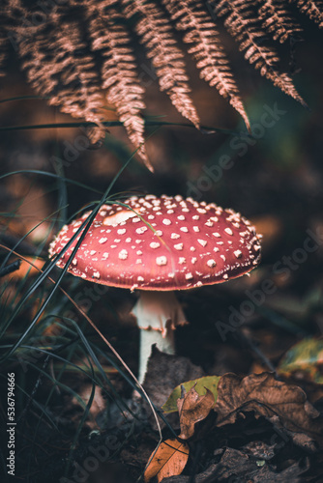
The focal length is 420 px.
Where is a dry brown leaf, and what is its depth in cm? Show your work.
Position in the image: (193, 411)
Endpoints: (180, 437), (206, 388)
Span in the image = sqrt((206 - 180)**2 + (437 - 388)**2) = 55 px
Real span ~ 2.7 cm
Distance = focal length * real span / span in the image = 420 * 2.7 / 55 = 20.6 cm
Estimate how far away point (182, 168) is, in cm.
34.4
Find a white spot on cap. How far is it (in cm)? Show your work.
Position in the image: (119, 217)
Endpoints: (103, 222), (133, 213)
Span in the image = sqrt((133 - 103)**2 + (222 - 213)**2) = 31 px
Real span ~ 1.9 cm
Distance = focal length * real span / span in the image = 420 * 1.9 / 31 = 25.7 cm
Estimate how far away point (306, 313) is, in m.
0.316
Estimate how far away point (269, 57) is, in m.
0.215
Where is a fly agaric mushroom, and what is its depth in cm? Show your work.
Position in the image: (160, 257)
Endpoints: (57, 265), (258, 247)
Span in the image = sqrt((258 - 57)**2 + (265 - 247)**2) = 202 px
Real span ~ 11.1 cm
Distance = focal length * real span / span in the image = 420 * 11.1 / 202 = 23.1 cm
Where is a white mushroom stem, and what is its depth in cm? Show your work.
Position in the image: (157, 324)
Endpoints: (141, 383), (162, 292)
Span in the image = sqrt((162 - 141)**2 + (383 - 292)**2) = 93 px
Real span ~ 6.1 cm
Distance = focal length * real span / span in the image = 420 * 6.1 / 93 = 27.5 cm
